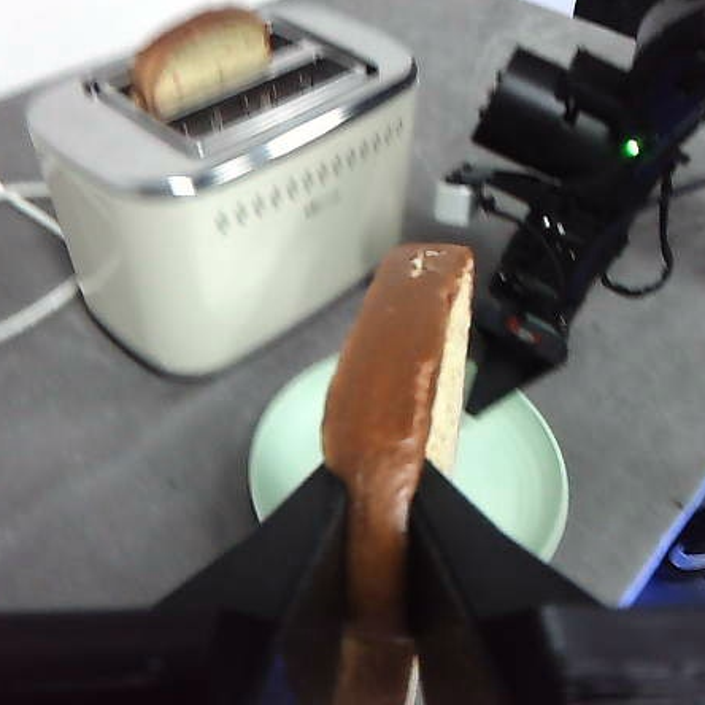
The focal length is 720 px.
Judging from the image, the bread at pixel (221, 46) is about 9 cm long.
Measured in 3D, the distance from the bread at pixel (221, 46) to the toaster at pixel (224, 219) is 11 cm.
Seen from the camera, the bread at pixel (221, 46) lies at a depth of 44 cm.
The camera sees the toaster at a depth of 42 cm.
